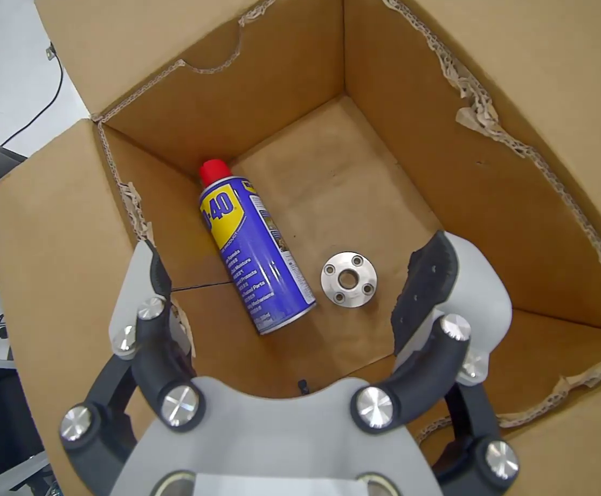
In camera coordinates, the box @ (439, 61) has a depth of 148 mm.
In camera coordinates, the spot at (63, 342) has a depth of 160 mm.
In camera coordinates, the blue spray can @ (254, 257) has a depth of 244 mm.
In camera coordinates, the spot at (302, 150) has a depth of 309 mm.
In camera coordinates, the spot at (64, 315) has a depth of 161 mm.
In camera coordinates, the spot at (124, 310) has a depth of 83 mm.
